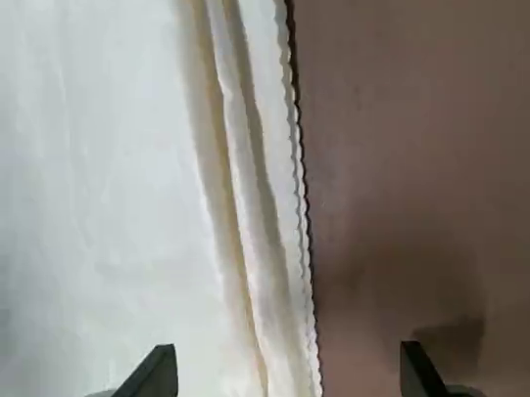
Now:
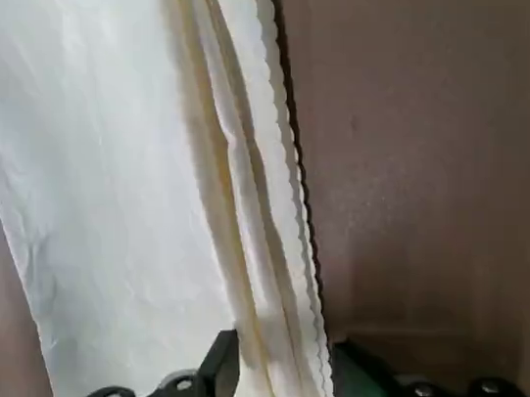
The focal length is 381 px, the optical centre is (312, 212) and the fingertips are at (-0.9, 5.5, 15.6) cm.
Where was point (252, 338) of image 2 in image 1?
[238, 297]
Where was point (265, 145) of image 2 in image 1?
[267, 103]
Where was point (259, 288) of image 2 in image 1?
[249, 246]
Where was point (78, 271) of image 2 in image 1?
[22, 236]
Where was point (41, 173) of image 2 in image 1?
out of view
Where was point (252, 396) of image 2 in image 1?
[234, 352]
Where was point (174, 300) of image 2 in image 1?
[145, 262]
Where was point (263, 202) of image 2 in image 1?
[258, 160]
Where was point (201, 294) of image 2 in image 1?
[180, 251]
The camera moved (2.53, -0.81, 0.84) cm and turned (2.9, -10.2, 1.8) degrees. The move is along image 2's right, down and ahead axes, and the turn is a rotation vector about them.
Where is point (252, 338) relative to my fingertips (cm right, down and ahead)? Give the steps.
In image 1: (238, 297)
Lens distortion: small
Without the rotation = (238, 297) rotated by (-2.9, 10.2, -1.8) degrees = (309, 317)
Disparity in x = 309 - 252 = 57 px
Pixels from centre = 309 - 312 = -3 px
Depth = (focal length * move right - pixels from centre * move ahead) / disparity = (381 * 2.53 - (-3) * 0.84) / 57 = (963.93 - (-2.52)) / 57 = 966.45 / 57 = 17.0 cm
Right of the camera = (x - centre x) * depth / focal length = (252 - 312) * 17.0 / 381 = -2.7 cm
Down from the camera = (y - centre y) * depth / focal length = (338 - 212) * 17.0 / 381 = 5.6 cm
From the fingertips = (right, down, depth) - fingertips = (-2.7, 5.6, 17.0) - (-0.9, 5.5, 15.6) = (-1.8, 0.1, 1.4) cm
If I closed now, would that point be between the fingertips? maybe
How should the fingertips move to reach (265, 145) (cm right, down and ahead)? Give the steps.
In image 1: (267, 103)
Lens distortion: small
Without the rotation = (267, 103) rotated by (-2.9, 10.2, -1.8) degrees = (332, 125)
Disparity in x = 332 - 265 = 67 px
Pixels from centre = 332 - 312 = 20 px
Depth = (focal length * move right - pixels from centre * move ahead) / disparity = (381 * 2.53 - 20 * 0.84) / 67 = (963.93 - 16.8) / 67 = 947.13 / 67 = 14.1 cm
Right of the camera = (x - centre x) * depth / focal length = (265 - 312) * 14.1 / 381 = -1.7 cm
Down from the camera = (y - centre y) * depth / focal length = (145 - 212) * 14.1 / 381 = -2.5 cm
From the fingertips = (right, down, depth) - fingertips = (-1.7, -2.5, 14.1) - (-0.9, 5.5, 15.6) = (-0.8, -8.0, -1.5) cm
If I closed now, would that point be between the fingertips? no
